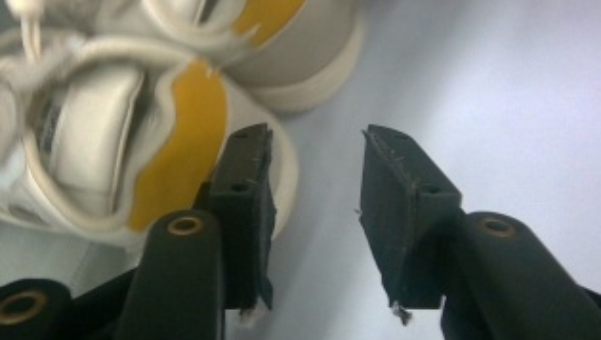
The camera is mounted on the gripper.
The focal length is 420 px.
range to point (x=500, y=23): 7.3 in
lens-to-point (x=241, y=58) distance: 5.1 in
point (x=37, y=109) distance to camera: 4.8 in
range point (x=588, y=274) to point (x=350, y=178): 3.7 in
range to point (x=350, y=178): 7.0 in
